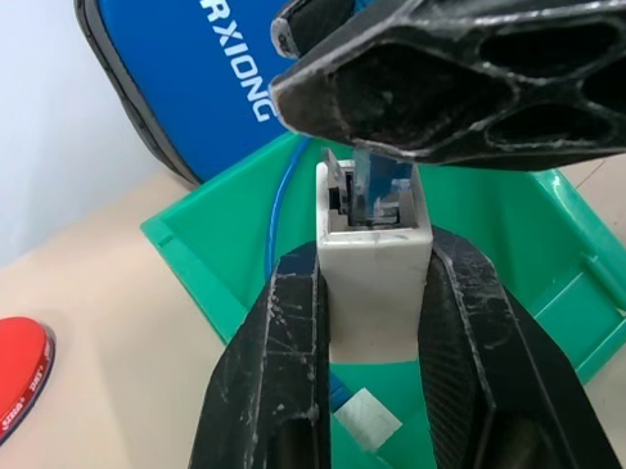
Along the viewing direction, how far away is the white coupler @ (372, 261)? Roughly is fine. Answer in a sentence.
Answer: Seen from the camera, the white coupler @ (372, 261) lies at a depth of 8 cm.
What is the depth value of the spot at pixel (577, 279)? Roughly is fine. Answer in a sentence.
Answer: From the viewpoint of this photo, the spot at pixel (577, 279) is 17 cm away.
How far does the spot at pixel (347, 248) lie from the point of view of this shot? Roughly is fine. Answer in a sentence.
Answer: In this image, the depth of the spot at pixel (347, 248) is roughly 8 cm.
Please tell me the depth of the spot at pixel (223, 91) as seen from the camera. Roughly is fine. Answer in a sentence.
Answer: The spot at pixel (223, 91) lies at roughly 37 cm from the camera.
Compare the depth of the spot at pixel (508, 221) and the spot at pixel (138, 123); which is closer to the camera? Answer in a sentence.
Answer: Weighing the spot at pixel (508, 221) against the spot at pixel (138, 123) for camera distance, the nearer is the spot at pixel (508, 221).
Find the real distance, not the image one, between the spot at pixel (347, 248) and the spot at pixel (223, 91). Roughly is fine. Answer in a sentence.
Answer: The straight-line distance between the spot at pixel (347, 248) and the spot at pixel (223, 91) is 32 cm.
